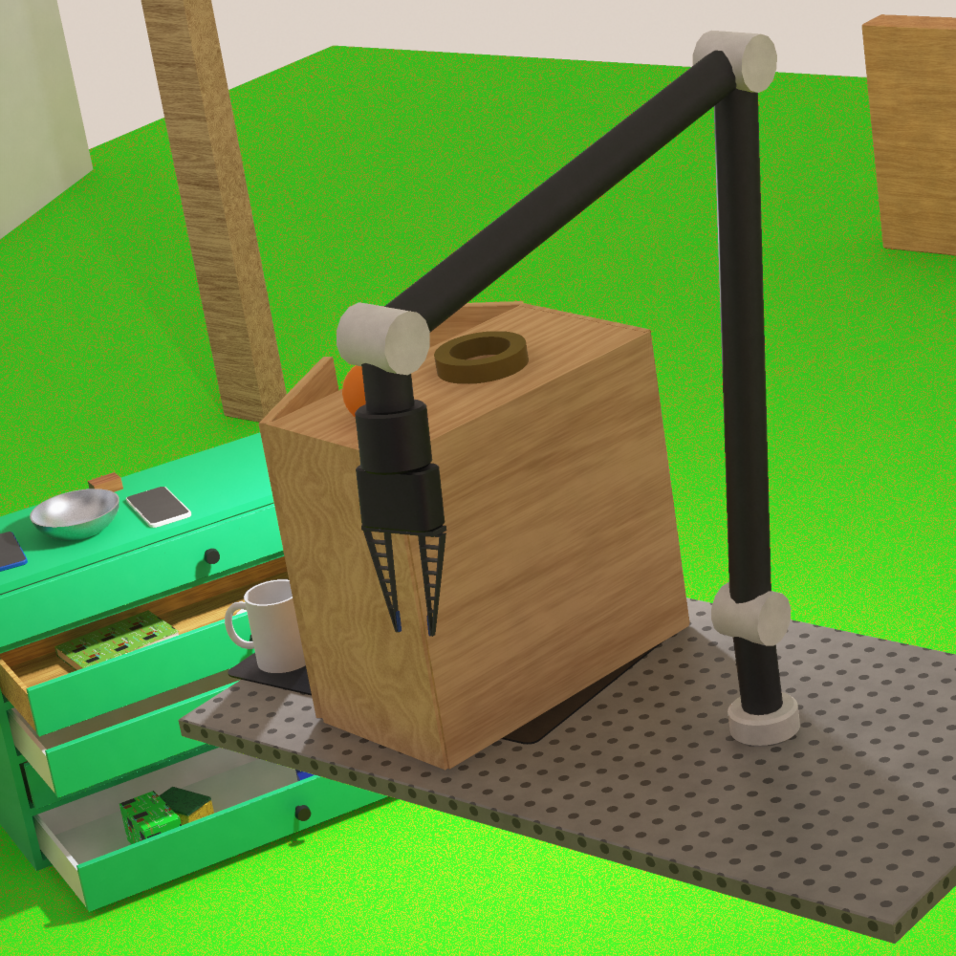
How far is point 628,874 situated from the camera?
4.38m

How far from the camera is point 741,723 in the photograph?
3.24 metres

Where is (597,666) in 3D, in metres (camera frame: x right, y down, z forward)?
(0.150, 0.238, 3.452)

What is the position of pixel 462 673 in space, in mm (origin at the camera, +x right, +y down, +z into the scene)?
(-19, 235, 3288)

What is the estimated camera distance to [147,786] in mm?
4798

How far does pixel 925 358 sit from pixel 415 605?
10.499 feet

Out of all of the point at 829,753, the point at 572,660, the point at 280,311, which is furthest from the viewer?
the point at 280,311

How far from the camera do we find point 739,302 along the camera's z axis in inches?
121.35

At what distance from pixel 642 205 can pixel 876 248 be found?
2.765ft

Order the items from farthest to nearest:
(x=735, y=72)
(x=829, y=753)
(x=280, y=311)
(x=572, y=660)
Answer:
(x=280, y=311) → (x=572, y=660) → (x=829, y=753) → (x=735, y=72)

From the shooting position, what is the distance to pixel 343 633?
3354 millimetres

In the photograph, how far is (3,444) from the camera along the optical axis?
658.8 centimetres

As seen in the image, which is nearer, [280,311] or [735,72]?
[735,72]

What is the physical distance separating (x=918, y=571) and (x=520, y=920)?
1305 mm

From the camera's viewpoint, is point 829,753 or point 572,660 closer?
point 829,753

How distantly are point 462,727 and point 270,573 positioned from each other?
5.208ft

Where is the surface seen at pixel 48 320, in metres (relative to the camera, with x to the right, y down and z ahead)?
(-1.161, -0.425, 7.402)

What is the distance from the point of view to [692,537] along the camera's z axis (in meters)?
5.51

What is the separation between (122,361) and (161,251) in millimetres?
889

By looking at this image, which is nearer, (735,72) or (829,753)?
(735,72)

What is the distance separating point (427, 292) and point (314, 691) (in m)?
0.87

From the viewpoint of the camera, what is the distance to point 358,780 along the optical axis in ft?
10.99

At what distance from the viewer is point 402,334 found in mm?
2693
